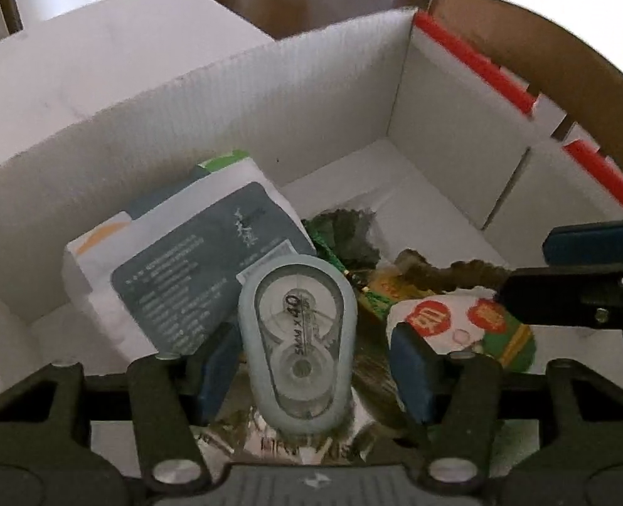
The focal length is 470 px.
what is distance of the surface at (164, 37) to the camera
about 389 millimetres
Could you estimate how far the surface at (142, 16) is from the camera?
about 408 millimetres
Less than 500 millimetres between the lens and the surface at (195, 107)? True or false?
true
Camera distance of the surface at (182, 79)?
about 198 millimetres
If I drew a straight line from the surface at (479, 103) to the surface at (164, 37), how long would it be?
about 298 millimetres
